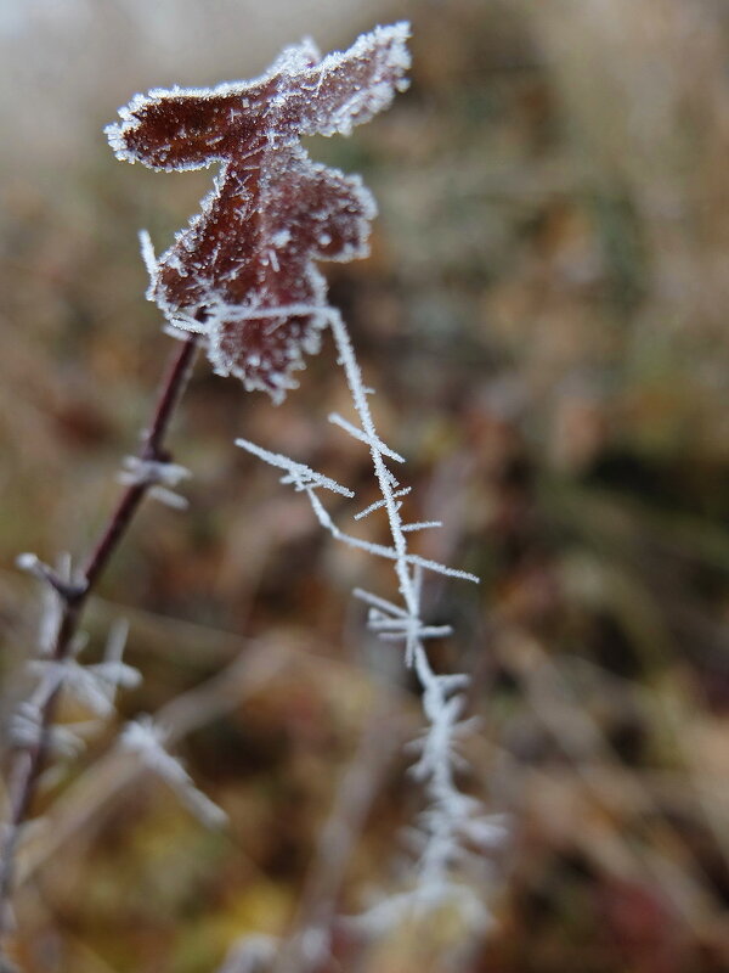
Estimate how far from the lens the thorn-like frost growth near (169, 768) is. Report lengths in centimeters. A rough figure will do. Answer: Roughly 11 cm from the viewpoint.
